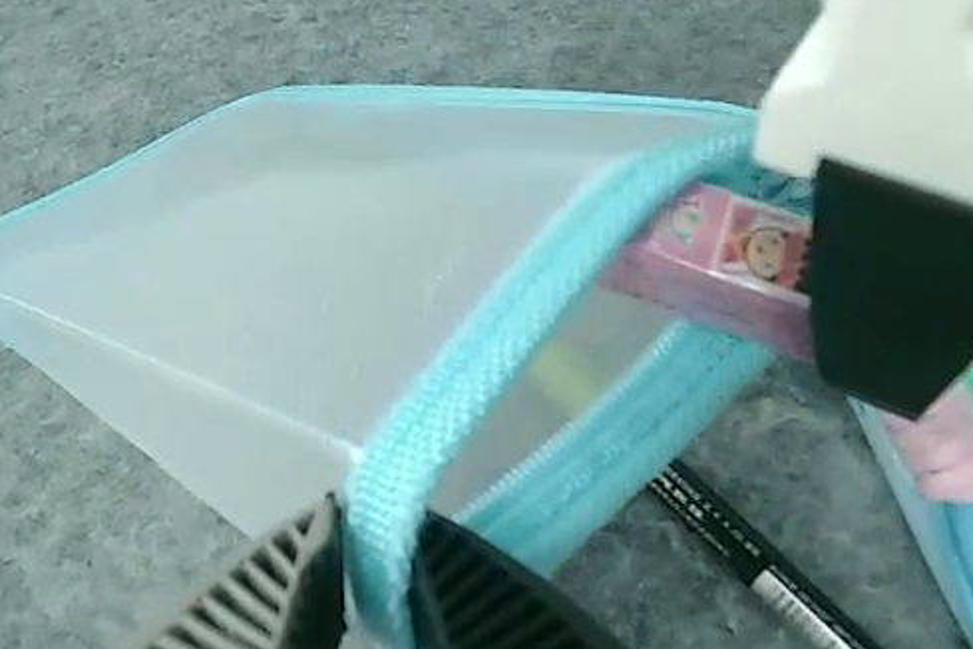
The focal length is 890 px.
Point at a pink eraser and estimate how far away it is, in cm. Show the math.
Location: (717, 257)
Edges: (707, 321), (752, 199)
Span in the image = sqrt((752 - 707)^2 + (321 - 199)^2) = 130 px
True span ≈ 1.9 cm
Distance = focal length * true span / span in the image = 890 * 1.9 / 130 = 13.0 cm
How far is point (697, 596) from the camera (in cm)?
20.1
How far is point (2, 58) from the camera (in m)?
0.335
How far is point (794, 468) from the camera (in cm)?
21.5
